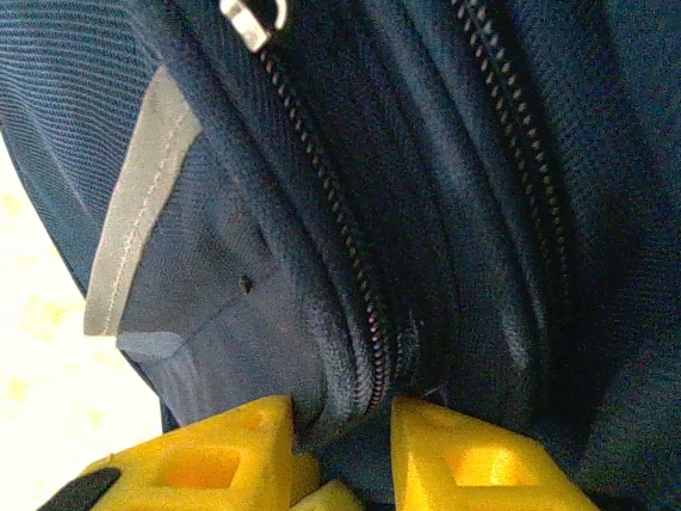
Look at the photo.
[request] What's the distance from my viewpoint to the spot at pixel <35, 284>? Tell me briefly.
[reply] Roughly 568 mm.
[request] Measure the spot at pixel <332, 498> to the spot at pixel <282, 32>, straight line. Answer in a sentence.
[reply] It comes to 110 mm.
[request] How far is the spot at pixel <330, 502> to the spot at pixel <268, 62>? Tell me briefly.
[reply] Close to 106 mm.
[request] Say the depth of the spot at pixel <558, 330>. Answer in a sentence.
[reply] The camera is 74 mm from the spot at pixel <558, 330>.
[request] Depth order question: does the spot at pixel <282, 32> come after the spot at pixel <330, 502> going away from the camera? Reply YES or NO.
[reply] NO.
